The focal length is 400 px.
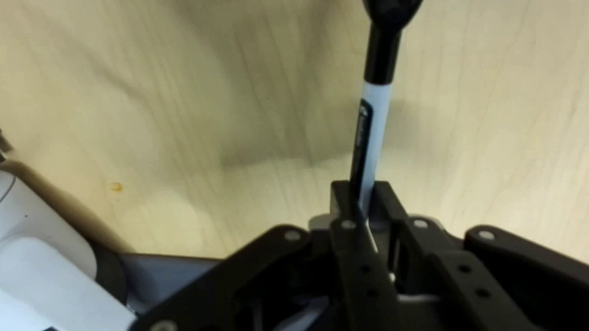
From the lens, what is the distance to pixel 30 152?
9.33 inches

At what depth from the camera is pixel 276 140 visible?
221 millimetres

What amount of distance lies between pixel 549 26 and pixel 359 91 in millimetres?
86

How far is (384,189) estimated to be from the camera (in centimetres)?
15.9

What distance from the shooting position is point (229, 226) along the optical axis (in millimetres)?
267

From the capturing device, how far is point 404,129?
0.21 m

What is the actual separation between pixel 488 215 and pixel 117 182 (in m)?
0.23

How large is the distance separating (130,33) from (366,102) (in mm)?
120

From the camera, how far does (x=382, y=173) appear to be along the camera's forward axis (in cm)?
23.2

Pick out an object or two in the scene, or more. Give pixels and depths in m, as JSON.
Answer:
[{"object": "pen", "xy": [373, 109], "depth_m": 0.141}]

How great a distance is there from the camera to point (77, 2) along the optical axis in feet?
0.59

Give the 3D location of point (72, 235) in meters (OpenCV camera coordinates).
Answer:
(-0.139, 0.044, 0.247)

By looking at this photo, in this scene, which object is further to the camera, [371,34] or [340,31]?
[340,31]

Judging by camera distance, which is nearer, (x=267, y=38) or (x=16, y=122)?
(x=267, y=38)

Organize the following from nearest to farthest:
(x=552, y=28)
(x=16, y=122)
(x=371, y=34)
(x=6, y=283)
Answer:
(x=371, y=34) < (x=552, y=28) < (x=6, y=283) < (x=16, y=122)

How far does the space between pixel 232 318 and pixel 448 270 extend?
0.05m

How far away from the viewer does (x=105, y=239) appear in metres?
0.28

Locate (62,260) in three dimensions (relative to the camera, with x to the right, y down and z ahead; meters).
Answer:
(-0.129, 0.053, 0.219)
